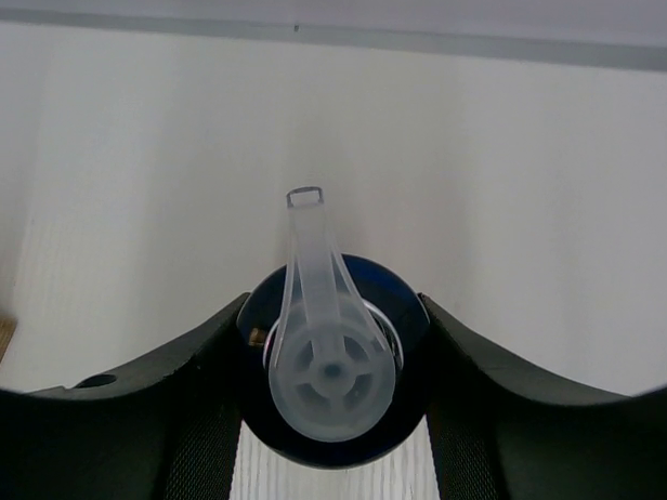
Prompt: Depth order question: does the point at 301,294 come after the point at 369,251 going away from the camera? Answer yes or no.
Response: no

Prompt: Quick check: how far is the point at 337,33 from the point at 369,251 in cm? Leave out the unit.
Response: 15.0

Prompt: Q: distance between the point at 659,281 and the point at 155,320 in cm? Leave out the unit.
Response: 30.1

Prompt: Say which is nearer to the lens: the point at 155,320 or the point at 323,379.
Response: point at 323,379

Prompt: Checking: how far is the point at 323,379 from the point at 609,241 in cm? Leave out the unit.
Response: 23.8

